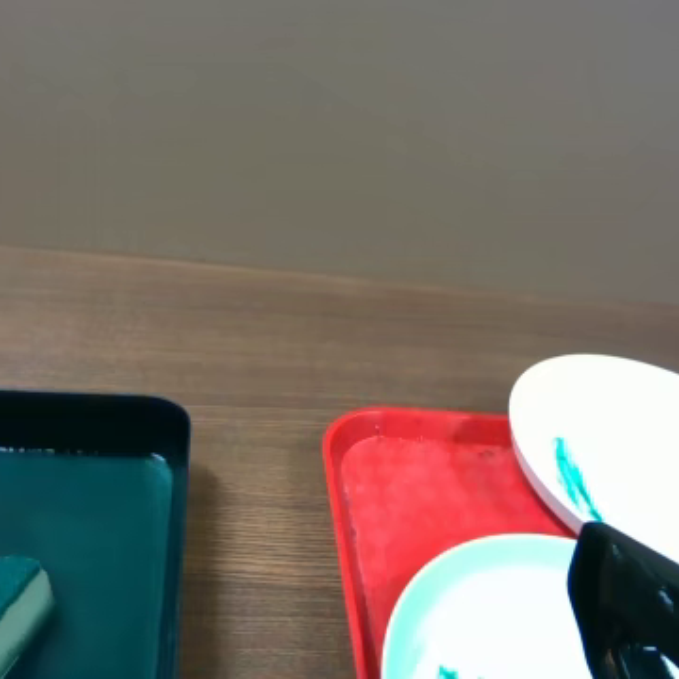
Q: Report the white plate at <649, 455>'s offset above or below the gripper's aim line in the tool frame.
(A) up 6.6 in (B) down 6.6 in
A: B
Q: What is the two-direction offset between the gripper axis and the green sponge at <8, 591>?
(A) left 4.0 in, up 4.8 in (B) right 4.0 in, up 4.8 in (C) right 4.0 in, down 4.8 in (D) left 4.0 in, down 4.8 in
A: D
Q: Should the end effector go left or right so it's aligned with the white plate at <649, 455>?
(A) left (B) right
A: B
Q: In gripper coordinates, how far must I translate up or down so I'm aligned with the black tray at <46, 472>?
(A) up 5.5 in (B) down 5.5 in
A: B
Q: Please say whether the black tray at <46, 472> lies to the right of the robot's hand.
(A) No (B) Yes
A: A
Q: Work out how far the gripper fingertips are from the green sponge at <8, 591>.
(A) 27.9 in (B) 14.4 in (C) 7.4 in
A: C
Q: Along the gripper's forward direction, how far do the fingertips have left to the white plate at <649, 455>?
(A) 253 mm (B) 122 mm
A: A
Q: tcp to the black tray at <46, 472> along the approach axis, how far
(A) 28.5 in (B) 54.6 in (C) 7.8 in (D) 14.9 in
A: C
